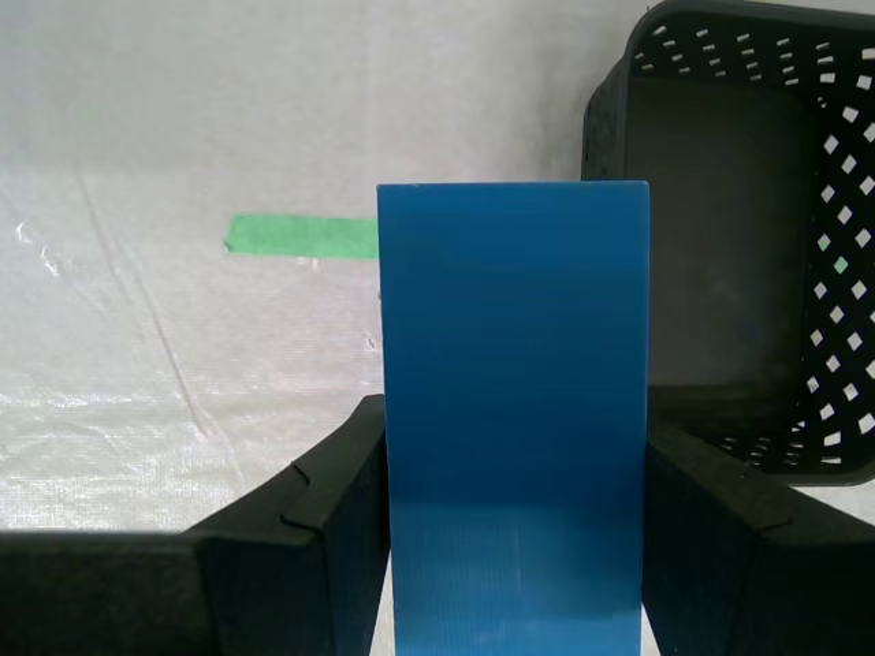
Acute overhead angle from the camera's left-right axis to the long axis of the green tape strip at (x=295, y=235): 2 deg
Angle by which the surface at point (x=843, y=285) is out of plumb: 4 deg
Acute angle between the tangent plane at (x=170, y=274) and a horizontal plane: 0 deg
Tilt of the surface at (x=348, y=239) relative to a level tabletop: 0 deg
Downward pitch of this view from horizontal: 84 deg
